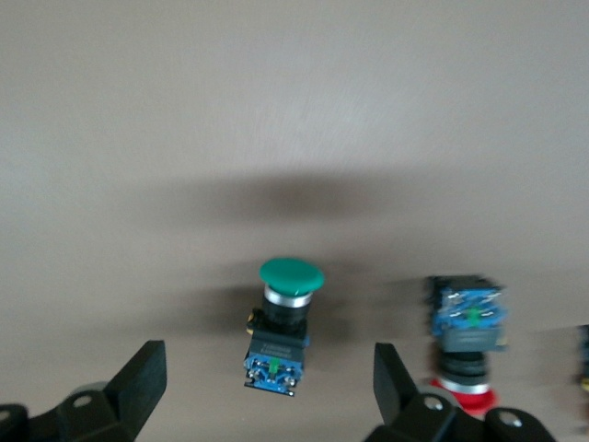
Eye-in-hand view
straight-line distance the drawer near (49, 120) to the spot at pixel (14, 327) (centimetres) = drawer not found
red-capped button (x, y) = (468, 343)
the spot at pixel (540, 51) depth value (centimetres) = 21
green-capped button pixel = (281, 318)
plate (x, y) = no plate in view
